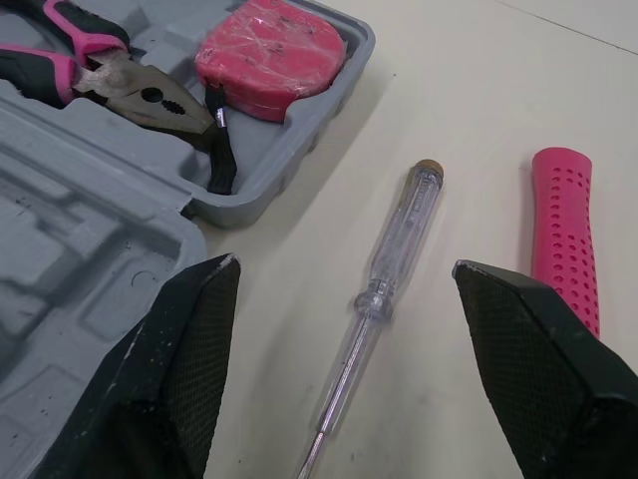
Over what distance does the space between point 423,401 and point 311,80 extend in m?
0.127

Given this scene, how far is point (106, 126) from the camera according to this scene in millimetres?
140

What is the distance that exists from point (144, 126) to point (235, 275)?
0.260ft

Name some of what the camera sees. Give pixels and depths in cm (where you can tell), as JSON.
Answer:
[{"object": "clear-handled screwdriver", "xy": [398, 235]}, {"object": "pink dotted handle", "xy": [565, 235], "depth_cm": 14.6}]

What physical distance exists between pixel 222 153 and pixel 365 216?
2.36 inches

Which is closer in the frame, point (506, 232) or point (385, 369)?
point (385, 369)

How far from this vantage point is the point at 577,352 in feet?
0.199

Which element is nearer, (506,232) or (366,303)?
(366,303)

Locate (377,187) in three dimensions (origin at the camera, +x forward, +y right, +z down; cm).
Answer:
(16.4, 2.4, -2.4)

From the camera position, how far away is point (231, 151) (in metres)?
0.150

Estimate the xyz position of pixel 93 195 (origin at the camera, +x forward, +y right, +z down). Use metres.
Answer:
(0.126, -0.073, -0.016)

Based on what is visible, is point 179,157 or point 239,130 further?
point 239,130

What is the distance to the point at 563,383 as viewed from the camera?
6.0cm

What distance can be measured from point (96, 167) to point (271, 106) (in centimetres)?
6.9

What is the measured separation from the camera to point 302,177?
160 millimetres

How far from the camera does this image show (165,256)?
0.413 feet

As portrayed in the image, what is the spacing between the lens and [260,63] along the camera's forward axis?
161mm

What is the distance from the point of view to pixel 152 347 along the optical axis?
0.060 m
